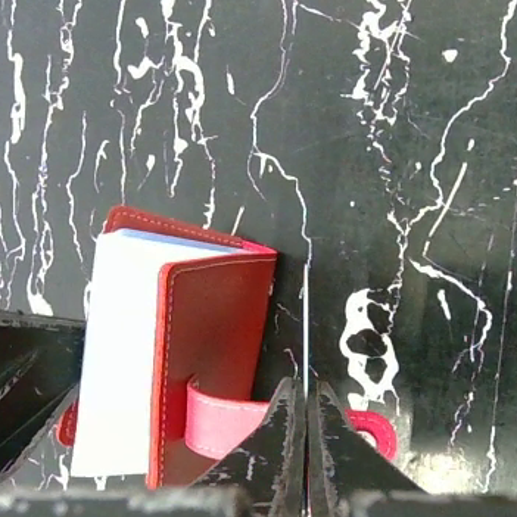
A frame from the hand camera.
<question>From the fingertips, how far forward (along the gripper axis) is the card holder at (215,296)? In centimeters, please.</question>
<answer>5.7</answer>
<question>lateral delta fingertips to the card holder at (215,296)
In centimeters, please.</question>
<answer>3.3 to the left</answer>
